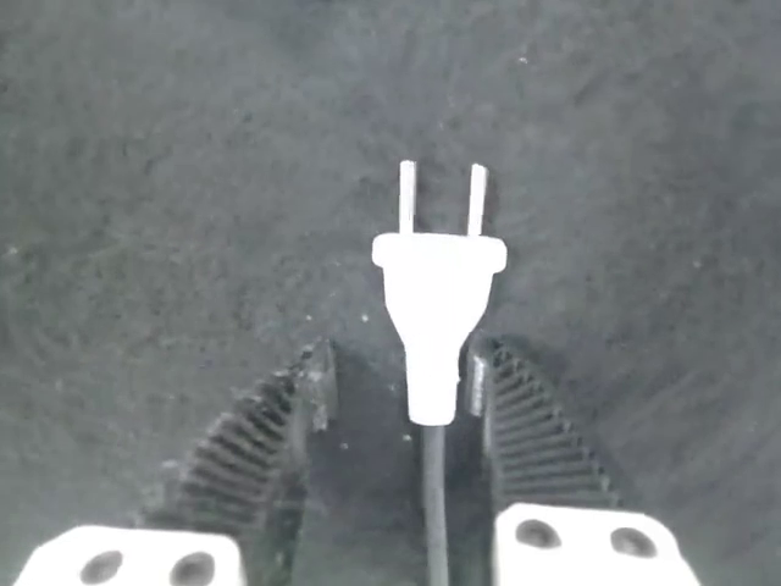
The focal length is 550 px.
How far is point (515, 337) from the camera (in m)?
0.119
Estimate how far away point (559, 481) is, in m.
0.083
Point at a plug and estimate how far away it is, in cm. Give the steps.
Position in the image: (437, 274)
Edges: (383, 272), (485, 306)
Size in pixels = √((485 − 383)² + (306 − 272)²) = 108 px
Real size ≈ 2.1 cm
Depth = focal length × real size / size in pixels = 550 × 2.1 / 108 = 10.7 cm
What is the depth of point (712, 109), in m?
0.107
